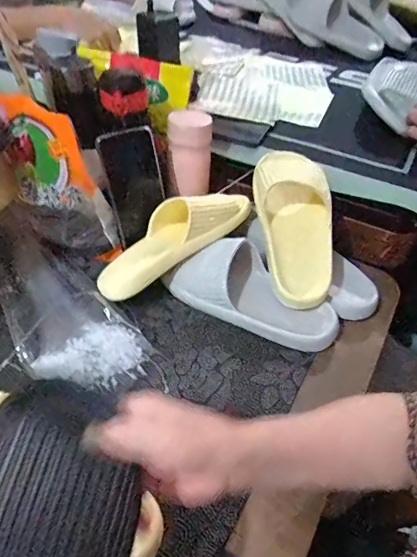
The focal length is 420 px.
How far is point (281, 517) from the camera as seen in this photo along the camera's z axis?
0.373 m

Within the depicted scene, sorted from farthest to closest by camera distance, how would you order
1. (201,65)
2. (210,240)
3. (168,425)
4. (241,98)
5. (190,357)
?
(201,65) → (241,98) → (210,240) → (190,357) → (168,425)

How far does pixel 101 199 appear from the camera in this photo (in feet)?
1.928

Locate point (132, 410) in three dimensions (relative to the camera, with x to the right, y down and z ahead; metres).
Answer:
(-0.055, 0.095, 0.298)

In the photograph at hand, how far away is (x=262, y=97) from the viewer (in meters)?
0.861

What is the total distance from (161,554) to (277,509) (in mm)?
112

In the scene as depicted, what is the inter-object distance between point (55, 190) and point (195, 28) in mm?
1021

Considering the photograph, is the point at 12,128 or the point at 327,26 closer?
the point at 12,128

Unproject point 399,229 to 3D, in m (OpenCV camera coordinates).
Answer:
(0.282, -0.071, 0.620)

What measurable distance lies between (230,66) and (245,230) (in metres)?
0.447

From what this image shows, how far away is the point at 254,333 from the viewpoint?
532 millimetres

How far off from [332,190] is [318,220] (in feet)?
0.228

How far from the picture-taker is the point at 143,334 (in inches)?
20.62

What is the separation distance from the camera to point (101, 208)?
0.595 m

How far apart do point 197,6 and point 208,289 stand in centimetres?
112.7

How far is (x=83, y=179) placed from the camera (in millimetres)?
551

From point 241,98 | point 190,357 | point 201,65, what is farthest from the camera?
point 201,65

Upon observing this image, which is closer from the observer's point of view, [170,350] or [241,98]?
[170,350]

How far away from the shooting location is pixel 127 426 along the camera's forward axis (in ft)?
0.930

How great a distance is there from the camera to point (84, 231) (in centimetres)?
60.6

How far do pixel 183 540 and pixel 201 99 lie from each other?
71.1cm

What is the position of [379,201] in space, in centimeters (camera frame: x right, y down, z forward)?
(24.2, -10.8, 59.6)

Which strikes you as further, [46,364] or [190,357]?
[190,357]
